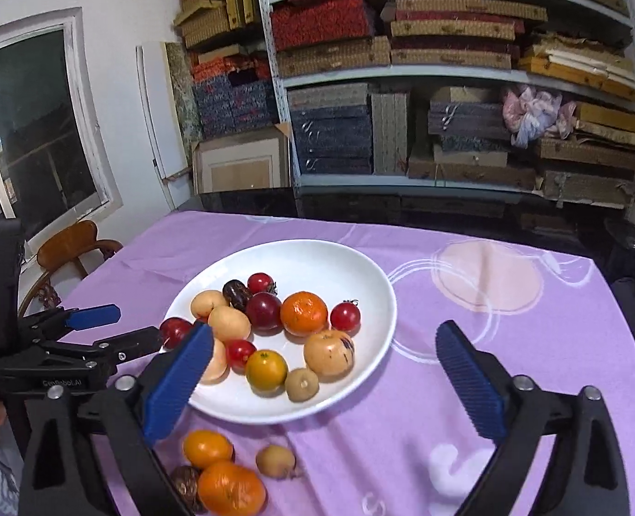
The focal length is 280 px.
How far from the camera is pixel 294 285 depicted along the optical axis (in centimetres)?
35.1

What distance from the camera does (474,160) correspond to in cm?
104.7

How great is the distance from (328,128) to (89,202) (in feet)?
4.23

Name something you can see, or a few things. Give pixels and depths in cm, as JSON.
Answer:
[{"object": "glossy white ceramic-looking plate", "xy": [376, 275], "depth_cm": 30.2}, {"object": "shiny smooth tomato", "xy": [344, 315], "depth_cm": 26.2}, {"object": "dimpled orange", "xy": [304, 313], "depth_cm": 26.1}]

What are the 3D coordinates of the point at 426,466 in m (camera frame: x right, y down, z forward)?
(0.080, 0.158, 0.158)

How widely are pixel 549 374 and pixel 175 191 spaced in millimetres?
1772

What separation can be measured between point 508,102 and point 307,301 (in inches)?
48.06

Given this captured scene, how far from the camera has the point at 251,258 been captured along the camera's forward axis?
37.9 centimetres

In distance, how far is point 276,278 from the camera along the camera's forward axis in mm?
366

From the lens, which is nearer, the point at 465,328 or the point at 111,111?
the point at 465,328

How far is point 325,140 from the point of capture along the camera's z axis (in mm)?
1293

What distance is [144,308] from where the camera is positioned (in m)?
0.36

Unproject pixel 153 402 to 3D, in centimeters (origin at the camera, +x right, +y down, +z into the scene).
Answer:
(-4.7, 4.2, 6.3)

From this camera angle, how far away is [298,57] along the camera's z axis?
3.447 feet

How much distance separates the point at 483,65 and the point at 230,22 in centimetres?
128.3

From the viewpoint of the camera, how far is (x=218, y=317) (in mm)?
262

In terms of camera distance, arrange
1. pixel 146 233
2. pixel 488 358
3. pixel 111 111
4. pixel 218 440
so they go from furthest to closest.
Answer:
pixel 111 111, pixel 146 233, pixel 218 440, pixel 488 358

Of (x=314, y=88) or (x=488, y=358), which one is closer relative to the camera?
(x=488, y=358)
